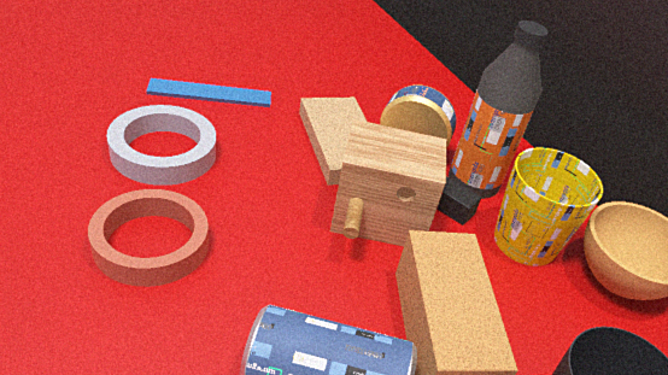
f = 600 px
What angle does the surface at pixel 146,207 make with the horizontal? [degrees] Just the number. 90
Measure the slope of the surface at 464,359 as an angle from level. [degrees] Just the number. 0
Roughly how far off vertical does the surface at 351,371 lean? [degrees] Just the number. 56
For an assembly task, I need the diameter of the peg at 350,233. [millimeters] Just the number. 15
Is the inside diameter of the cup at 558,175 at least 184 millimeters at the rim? no
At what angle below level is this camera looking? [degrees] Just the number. 40
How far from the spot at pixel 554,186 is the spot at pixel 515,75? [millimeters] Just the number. 129
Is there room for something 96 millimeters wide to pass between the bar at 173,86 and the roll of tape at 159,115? no
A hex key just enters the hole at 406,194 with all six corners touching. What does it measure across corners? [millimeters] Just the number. 18
